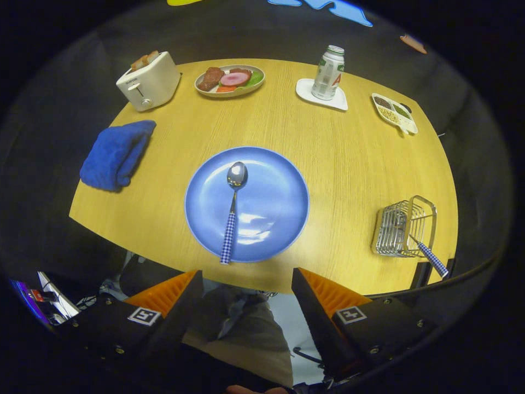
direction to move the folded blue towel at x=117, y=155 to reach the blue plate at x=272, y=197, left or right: right
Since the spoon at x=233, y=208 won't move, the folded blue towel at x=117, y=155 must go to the right in the image to meet it.
